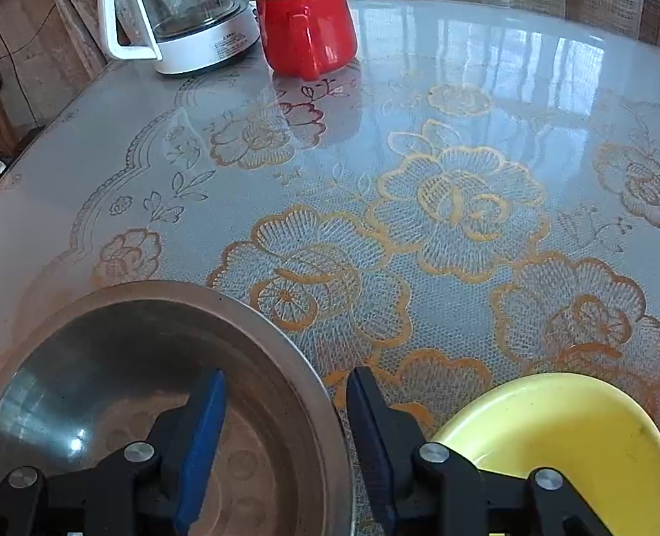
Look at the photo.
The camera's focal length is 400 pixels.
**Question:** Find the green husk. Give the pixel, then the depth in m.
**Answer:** Not in view.

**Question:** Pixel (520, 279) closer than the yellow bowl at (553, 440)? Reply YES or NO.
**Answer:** NO.

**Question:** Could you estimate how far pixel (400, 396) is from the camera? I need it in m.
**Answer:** 0.173 metres.

